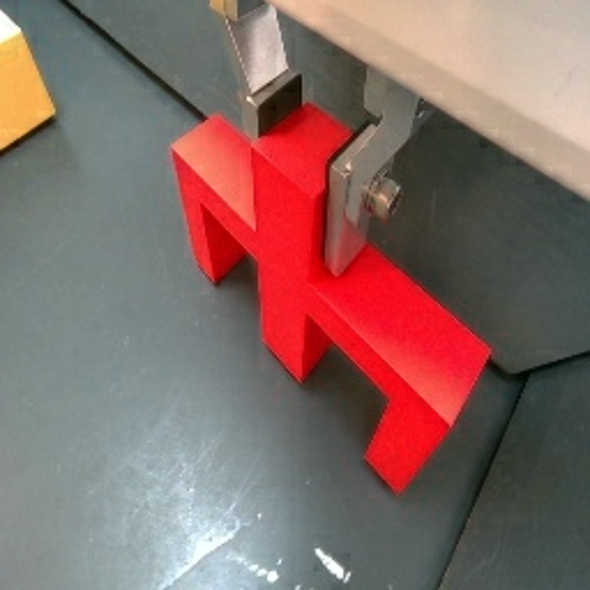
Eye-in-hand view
What's the z-distance of the point at (33, 522) from the camera?
Answer:
16.8 cm
The point at (56, 72) and the point at (199, 374): distance?
Answer:
26.6 cm
Tell me the distance from the viewpoint to the point at (56, 72).
Answer:
31.7 cm
What distance separates the point at (524, 406) from the camera?
Answer:
18.9 cm
Distance of the point at (199, 374) from the lens?
Answer:
20.2 cm
does the point at (399, 222) exceed 16 cm in distance from the camera
Answer:
yes
Need to know if the point at (178, 434) is further from the camera than the point at (353, 162).
Answer:
yes
Please determine how far apart the point at (353, 162) and the point at (399, 222) are.
Answer:
12.1 cm
